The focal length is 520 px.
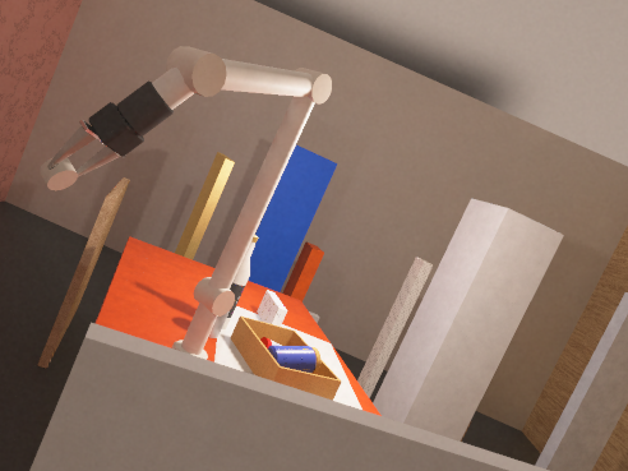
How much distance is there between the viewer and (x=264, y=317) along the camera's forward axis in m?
1.833

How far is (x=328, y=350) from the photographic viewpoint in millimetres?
1867

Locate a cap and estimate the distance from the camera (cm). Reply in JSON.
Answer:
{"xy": [59, 175], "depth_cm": 81.6}

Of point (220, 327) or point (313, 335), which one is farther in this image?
point (313, 335)

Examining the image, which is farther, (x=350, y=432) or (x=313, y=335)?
(x=313, y=335)

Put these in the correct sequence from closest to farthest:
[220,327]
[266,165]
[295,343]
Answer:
[266,165] < [220,327] < [295,343]

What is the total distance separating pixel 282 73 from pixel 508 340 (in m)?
1.981

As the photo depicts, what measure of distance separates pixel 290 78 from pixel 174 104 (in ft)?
1.031

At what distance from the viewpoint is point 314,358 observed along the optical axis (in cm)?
140.5

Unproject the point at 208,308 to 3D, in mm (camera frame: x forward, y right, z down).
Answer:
(1210, -248, 171)

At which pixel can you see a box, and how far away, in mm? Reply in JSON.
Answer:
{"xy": [272, 309], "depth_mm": 1795}

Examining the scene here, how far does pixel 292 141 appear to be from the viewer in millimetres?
1193

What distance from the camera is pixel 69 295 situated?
2.303m

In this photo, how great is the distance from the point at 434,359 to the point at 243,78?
1895 millimetres

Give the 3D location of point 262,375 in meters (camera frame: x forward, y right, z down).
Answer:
(1.334, -0.134, 0.360)

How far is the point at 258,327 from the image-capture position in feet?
5.151

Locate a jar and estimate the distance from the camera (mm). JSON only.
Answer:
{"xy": [296, 358], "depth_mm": 1377}

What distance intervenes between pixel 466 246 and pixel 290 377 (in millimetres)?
1517

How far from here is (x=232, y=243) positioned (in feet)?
3.956

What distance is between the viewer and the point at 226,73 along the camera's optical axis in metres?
0.871
